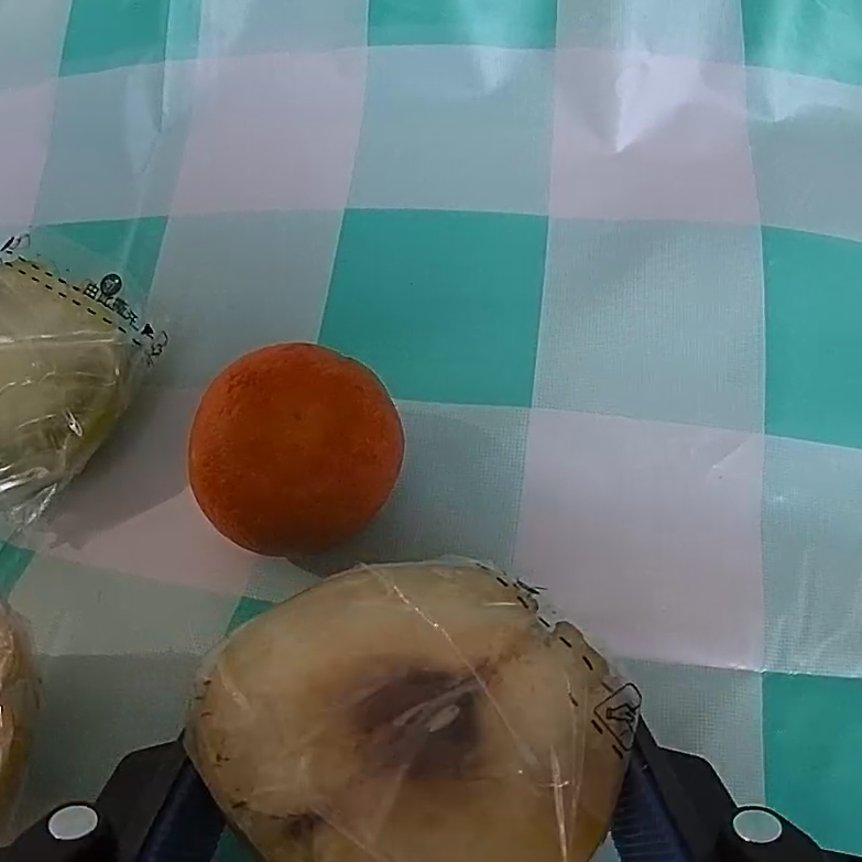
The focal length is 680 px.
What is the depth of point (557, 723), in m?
0.092
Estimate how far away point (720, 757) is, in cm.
12.0
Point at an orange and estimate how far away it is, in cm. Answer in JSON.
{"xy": [293, 451], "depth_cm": 12.6}
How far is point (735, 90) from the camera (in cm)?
14.9
